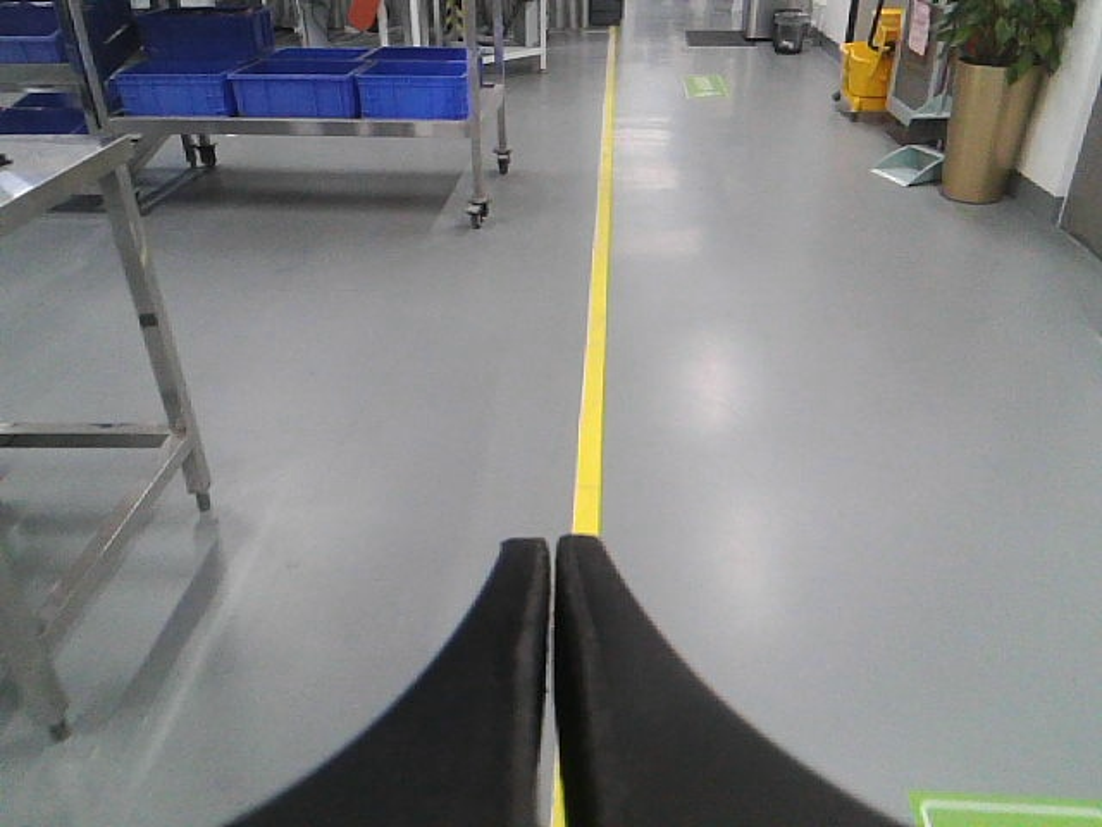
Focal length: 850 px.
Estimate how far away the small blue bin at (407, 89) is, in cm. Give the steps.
True size ≈ 41.6 cm
Edge pixels: (358, 89), (468, 91)
Size in the image = √((468 - 358)² + (91 - 89)²) = 110 px
Depth = focal length · true size / size in the image = 850 · 41.6 / 110 = 321.5 cm
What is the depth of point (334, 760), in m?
0.066
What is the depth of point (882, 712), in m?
1.340
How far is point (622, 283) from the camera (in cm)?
280.7
